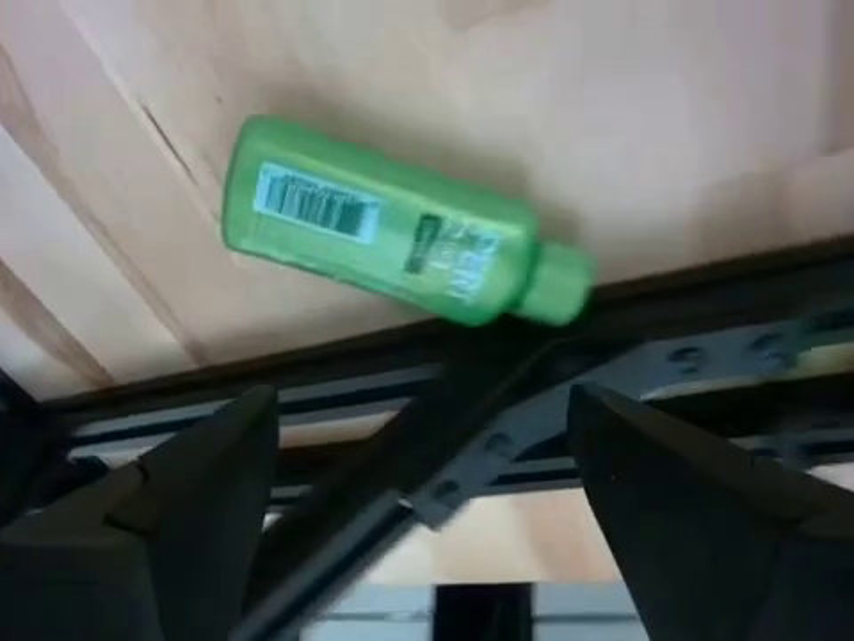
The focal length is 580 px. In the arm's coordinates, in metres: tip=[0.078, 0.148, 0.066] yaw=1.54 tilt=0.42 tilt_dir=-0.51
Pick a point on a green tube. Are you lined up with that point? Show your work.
Green tube: pixel (394, 223)
Where the gripper would land: (466, 246)
Offset right in the image ~ -0.019 m
Offset up in the image ~ 0.005 m
Image right, in the arm's axes = (cos(yaw), sin(yaw)) = (cos(1.54), sin(1.54)) = (0.031, 1.000)
Image up, in the arm's axes = (-sin(yaw), cos(yaw)) = (-1.000, 0.031)
Move = offset right * image right + offset up * image up = -0.019 * (0.031, 1.000) + 0.005 * (-1.000, 0.031) = (-0.006, -0.019) m
Goal = tip + move = (0.078, 0.148) + (-0.006, -0.019) = (0.072, 0.129) m
Distance to move = sqrt((-0.006)**2 + (-0.019)**2) = 0.01992 m
Lined up (within 0.02 m)? 0.01992 < 0.02, so yes
